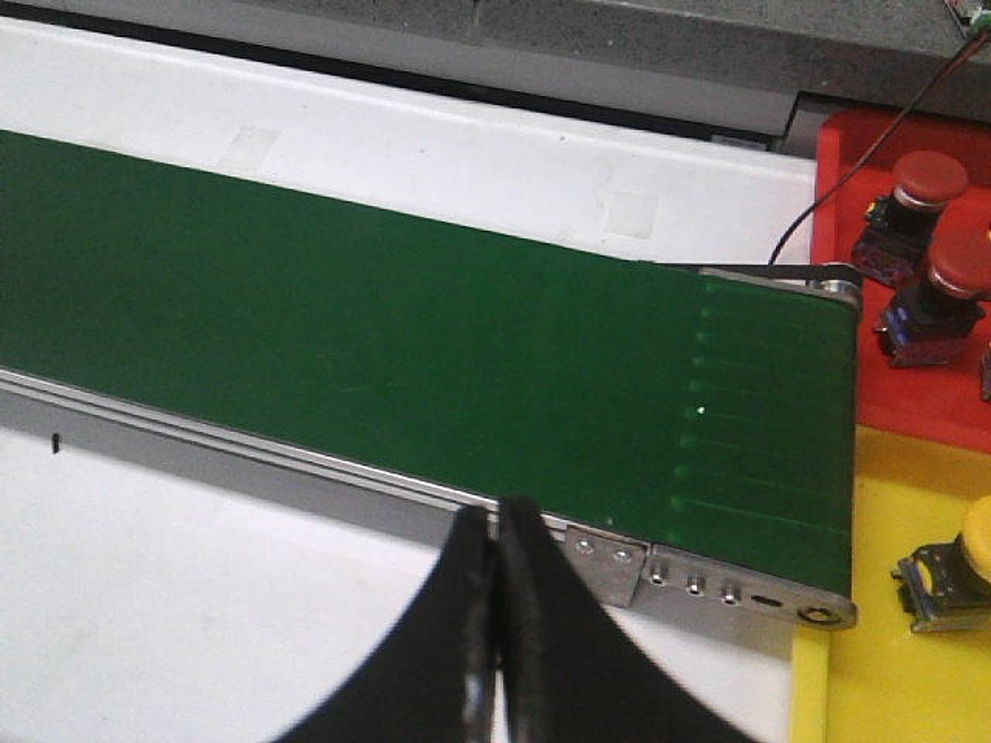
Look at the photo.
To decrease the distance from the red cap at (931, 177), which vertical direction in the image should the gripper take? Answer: up
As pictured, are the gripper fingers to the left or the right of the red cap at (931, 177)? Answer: left
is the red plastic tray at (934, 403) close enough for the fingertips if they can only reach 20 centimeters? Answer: no
